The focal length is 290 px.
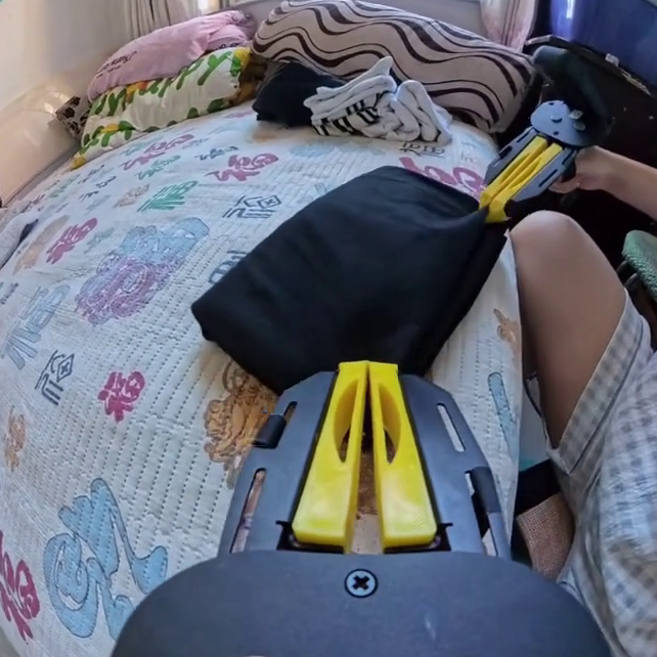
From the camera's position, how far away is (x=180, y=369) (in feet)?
0.789

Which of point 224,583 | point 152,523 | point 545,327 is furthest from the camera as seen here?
point 545,327

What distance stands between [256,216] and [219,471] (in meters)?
0.324

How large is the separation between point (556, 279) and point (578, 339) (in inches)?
3.40

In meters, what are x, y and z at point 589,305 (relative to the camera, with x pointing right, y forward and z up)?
(0.318, 0.260, 0.038)

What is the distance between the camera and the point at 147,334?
272 mm

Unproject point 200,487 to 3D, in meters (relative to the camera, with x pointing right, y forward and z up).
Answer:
(-0.097, 0.179, -0.112)

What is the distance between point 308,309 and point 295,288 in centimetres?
2.4

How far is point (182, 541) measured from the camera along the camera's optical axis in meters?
0.155

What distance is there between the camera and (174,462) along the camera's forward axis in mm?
191

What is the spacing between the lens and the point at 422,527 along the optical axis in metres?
0.055

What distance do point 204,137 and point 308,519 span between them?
935 mm

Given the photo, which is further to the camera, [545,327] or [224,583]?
[545,327]

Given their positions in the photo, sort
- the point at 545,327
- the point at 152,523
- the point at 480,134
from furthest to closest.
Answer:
1. the point at 480,134
2. the point at 545,327
3. the point at 152,523

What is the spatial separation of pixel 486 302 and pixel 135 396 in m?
0.358

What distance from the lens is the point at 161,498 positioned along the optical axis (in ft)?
0.570

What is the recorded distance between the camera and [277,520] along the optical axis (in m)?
0.060

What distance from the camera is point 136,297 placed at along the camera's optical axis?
31.1 centimetres

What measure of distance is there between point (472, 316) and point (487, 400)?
0.087 meters

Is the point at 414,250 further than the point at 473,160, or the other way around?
the point at 473,160

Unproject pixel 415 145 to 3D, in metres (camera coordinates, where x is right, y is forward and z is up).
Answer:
(0.177, 0.544, 0.405)

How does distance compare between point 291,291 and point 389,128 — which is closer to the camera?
point 291,291

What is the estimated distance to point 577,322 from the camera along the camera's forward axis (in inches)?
10.46
